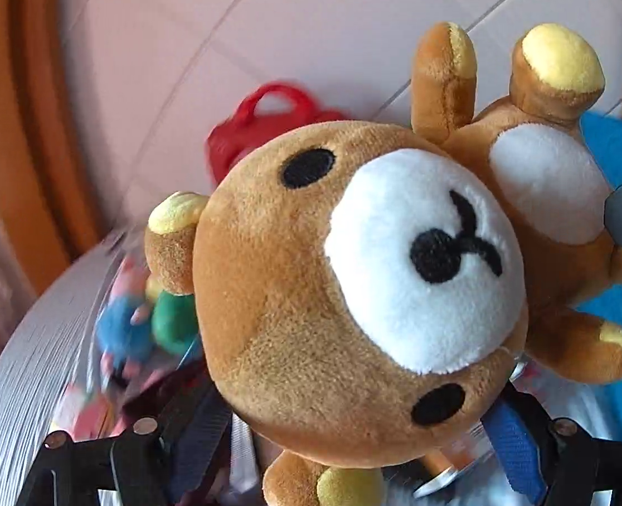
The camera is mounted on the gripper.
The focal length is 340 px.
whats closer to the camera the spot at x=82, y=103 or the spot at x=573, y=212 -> the spot at x=573, y=212
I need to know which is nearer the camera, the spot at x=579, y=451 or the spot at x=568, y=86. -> the spot at x=579, y=451
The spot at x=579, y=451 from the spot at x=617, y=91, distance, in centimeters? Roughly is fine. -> about 101 cm
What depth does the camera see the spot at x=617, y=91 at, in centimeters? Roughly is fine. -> about 55 cm
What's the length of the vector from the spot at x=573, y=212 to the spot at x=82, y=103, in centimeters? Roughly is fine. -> about 105 cm
